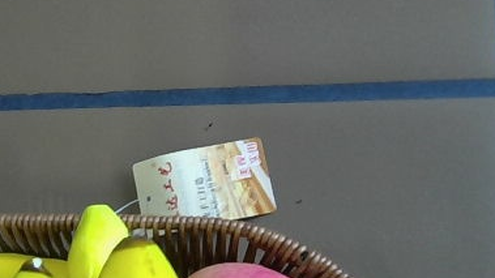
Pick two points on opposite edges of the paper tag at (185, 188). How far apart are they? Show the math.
Real size ≈ 7.2 cm
Edges: (139, 197), (269, 174)
Size in pixels = sqrt((269 - 139)^2 + (197 - 174)^2) = 132 px
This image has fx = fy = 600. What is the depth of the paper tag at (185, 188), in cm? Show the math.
Distance from the camera = focal length * real size / size in pixels = 600 * 7.2 / 132 = 32.7 cm
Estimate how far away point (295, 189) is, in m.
0.323
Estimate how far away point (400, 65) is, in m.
0.324
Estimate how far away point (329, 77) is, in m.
0.329
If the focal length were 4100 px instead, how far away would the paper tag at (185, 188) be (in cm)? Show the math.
Distance from the camera = focal length * real size / size in pixels = 4100 * 7.2 / 132 = 223.6 cm
